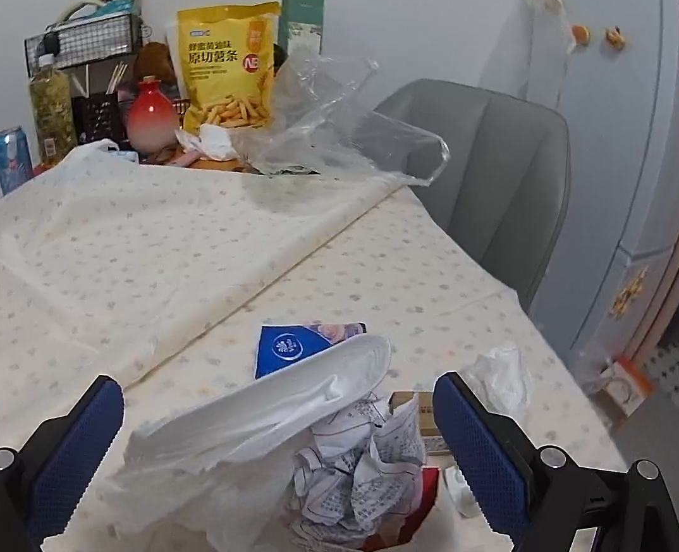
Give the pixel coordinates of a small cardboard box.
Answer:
(430,429)

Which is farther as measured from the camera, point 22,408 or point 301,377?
point 22,408

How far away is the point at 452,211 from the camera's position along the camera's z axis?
76.7 cm

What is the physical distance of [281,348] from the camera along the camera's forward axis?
0.241 metres

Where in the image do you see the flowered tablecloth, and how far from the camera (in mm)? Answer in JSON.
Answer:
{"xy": [87, 276], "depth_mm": 308}

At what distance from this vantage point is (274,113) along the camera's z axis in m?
0.439

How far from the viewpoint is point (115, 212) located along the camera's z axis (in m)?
0.389

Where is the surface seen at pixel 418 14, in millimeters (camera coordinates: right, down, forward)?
(246, -701, 874)

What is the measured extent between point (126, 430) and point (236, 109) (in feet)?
2.079

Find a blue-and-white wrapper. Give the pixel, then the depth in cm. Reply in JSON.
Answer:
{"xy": [289, 348], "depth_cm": 24.0}

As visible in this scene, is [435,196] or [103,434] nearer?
[103,434]

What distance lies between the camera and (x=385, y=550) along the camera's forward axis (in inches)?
4.97

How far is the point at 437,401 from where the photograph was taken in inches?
4.50

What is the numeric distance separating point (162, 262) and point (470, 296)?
0.288m

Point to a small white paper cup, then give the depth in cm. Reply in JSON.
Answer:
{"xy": [378, 535], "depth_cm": 13.3}

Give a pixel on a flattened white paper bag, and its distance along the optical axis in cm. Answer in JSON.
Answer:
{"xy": [277, 415], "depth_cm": 12.2}

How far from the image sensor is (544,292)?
1.164 metres

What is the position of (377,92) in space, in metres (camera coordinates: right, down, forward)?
(0.115, -0.490, 0.966)

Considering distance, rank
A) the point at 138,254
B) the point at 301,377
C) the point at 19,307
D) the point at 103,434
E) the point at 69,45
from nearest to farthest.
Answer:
the point at 103,434 < the point at 301,377 < the point at 19,307 < the point at 138,254 < the point at 69,45

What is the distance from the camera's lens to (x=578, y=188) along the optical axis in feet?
3.179

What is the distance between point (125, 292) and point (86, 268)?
0.067 metres

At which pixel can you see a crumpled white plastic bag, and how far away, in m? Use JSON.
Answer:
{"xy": [504, 377], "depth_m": 0.192}

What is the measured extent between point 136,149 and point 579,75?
1145mm
